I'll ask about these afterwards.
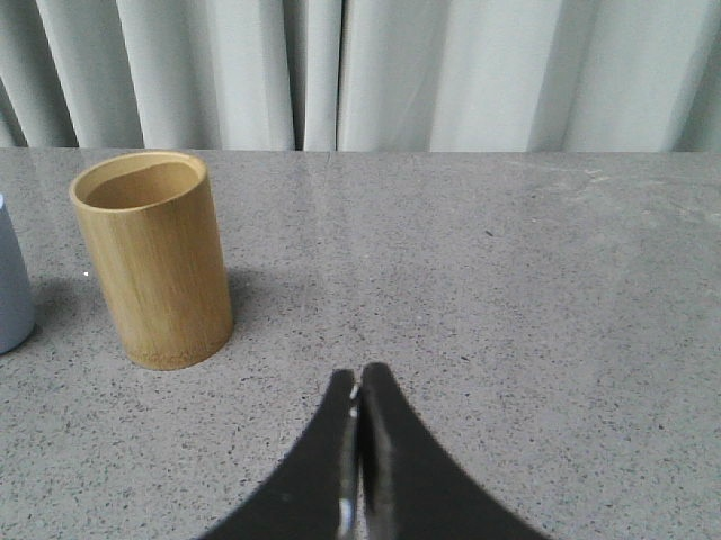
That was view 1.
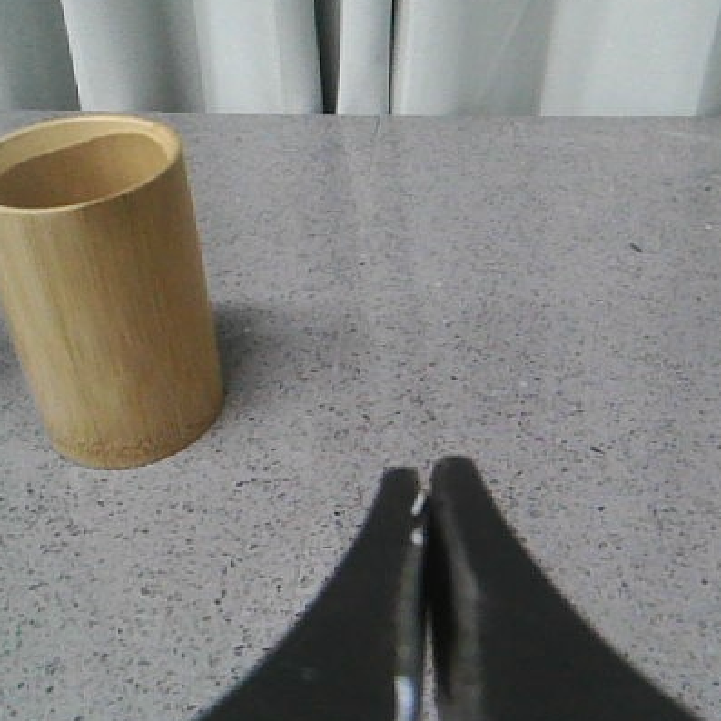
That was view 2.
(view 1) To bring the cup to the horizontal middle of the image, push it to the right.
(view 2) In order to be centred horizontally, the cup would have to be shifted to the right.
